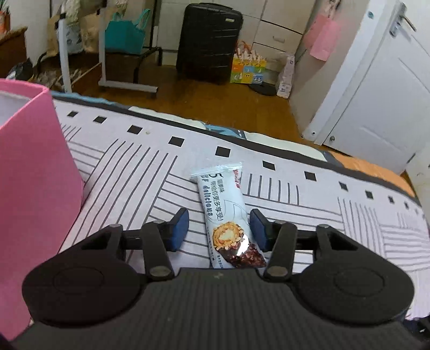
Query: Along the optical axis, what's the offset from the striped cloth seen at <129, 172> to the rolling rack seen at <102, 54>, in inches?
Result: 25.4
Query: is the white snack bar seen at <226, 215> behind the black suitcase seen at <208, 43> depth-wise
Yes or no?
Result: No
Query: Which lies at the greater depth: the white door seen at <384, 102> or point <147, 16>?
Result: point <147, 16>
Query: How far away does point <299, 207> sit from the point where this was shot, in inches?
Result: 7.4
